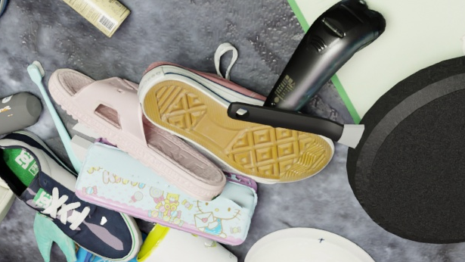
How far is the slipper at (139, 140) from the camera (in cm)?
79.7
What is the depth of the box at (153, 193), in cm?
84.4
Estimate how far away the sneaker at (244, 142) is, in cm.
76.8
